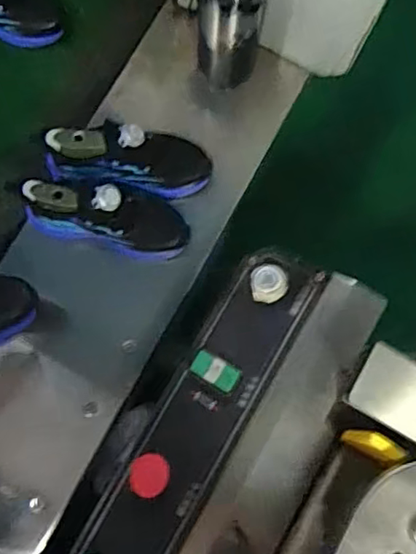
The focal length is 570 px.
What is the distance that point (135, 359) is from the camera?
74.4 cm

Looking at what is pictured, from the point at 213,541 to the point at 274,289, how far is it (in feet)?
0.84

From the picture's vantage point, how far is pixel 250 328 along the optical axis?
2.013 feet

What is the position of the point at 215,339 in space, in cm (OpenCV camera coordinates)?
(0.7, 6.7, 61.5)

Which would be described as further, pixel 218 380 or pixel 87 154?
pixel 87 154

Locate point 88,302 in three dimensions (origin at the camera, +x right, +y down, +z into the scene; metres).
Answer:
(-0.166, 0.035, 0.794)

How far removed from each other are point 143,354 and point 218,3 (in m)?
0.43

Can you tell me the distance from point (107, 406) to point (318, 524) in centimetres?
30.9

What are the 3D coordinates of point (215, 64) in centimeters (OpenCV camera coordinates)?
(0.9, -28.7, 77.0)

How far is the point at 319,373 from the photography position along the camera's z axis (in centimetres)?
59.7

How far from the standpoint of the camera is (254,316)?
0.62m

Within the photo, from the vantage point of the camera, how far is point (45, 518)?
0.72 m

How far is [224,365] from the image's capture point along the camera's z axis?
0.59 meters

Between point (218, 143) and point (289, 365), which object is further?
point (218, 143)

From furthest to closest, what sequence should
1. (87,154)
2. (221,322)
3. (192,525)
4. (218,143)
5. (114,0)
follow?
(218,143) > (114,0) > (87,154) > (221,322) > (192,525)

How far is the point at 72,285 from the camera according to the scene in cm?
79.7

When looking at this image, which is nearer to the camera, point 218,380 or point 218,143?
point 218,380

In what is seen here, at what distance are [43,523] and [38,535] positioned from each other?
14 mm

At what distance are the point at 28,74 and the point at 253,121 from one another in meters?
0.35

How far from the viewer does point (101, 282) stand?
80.0cm

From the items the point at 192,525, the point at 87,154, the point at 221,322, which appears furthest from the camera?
the point at 87,154

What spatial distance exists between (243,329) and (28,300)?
0.824 ft

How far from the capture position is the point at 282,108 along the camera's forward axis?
35.27 inches
